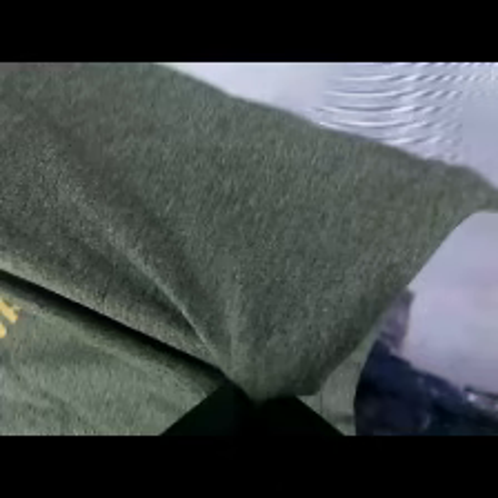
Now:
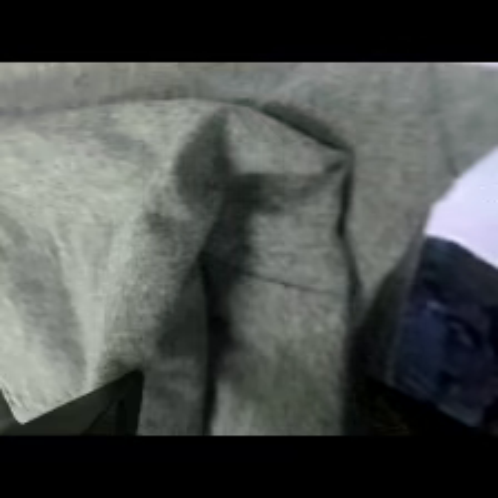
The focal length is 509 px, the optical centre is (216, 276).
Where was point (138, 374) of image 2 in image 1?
moved
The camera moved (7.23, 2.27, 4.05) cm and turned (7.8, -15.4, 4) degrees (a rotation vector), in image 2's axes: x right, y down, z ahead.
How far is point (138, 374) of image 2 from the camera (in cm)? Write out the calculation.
In image 1: it moved, so can't triangulate
Depth by eye ≈ 15.9 cm
